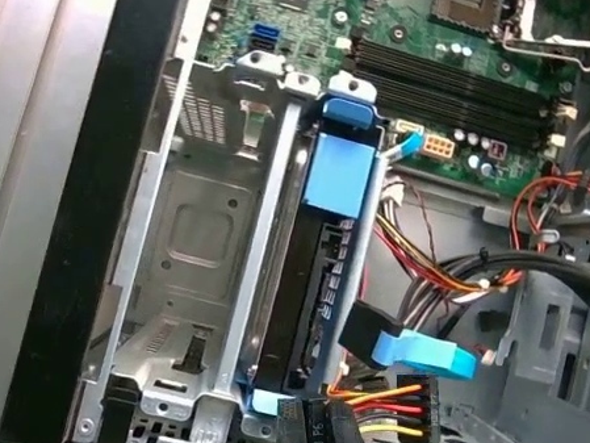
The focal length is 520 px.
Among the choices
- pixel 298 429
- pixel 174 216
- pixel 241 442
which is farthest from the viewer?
pixel 174 216

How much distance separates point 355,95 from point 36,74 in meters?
0.242

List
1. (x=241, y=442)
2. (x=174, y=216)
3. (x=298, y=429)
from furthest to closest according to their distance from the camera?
(x=174, y=216), (x=241, y=442), (x=298, y=429)

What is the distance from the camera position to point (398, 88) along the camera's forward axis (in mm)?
336

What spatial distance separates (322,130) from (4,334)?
253mm

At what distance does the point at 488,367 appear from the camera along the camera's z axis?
35.4 cm

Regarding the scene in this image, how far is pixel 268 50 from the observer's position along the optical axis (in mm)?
322

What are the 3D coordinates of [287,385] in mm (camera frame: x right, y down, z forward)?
(-3, 59, 184)

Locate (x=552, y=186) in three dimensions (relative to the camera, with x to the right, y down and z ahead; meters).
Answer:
(0.170, -0.023, 0.347)

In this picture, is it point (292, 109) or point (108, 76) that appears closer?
point (108, 76)

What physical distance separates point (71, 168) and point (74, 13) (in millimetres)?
225

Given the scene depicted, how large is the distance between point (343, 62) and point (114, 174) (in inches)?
7.66

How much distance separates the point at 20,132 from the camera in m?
0.327

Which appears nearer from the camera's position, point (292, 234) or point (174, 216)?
point (292, 234)

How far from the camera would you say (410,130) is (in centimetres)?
33.1

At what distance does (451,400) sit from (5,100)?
35.3 cm

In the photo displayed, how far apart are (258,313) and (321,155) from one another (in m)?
0.061

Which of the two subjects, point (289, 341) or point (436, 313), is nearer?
point (289, 341)

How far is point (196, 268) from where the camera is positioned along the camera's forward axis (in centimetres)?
33.2

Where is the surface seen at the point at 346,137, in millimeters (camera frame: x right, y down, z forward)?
(19, -31, 192)

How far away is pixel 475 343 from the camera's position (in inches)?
13.97

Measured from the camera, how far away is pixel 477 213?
355mm

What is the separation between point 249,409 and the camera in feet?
0.588
